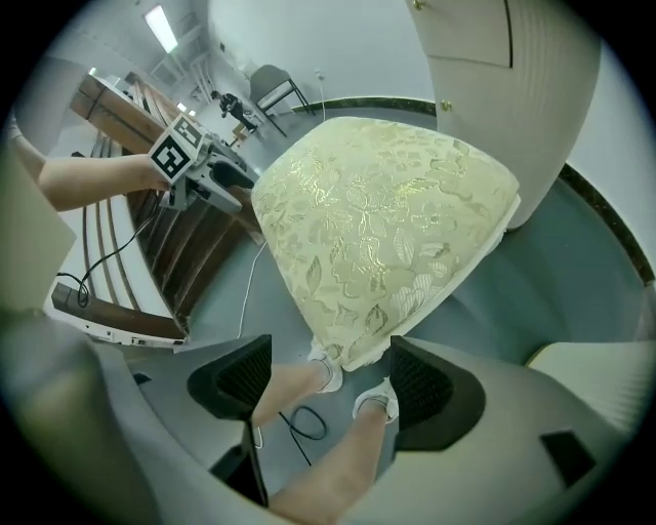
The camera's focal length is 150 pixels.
> What is the distance between the camera and the spot at pixel (370, 170)? Tell me briefly.
Roughly 13 centimetres.
> So how far away from us is the spot at pixel (236, 296) in this picture? Answer in a sentence.
Its depth is about 87 centimetres.
> distance camera the spot at pixel (257, 228)
Tell me briefly.
Roughly 90 centimetres from the viewpoint.
> Say which is nearer to the lens: the spot at pixel (339, 232) or the spot at pixel (387, 297). Answer in a sentence.
I'd say the spot at pixel (387, 297).
> Tell me the distance from the viewpoint to the spot at pixel (378, 350). Tell me briefly.
Depth: 10 centimetres.
> depth of the spot at pixel (358, 299)
Tell me briefly.
Approximately 11 centimetres.
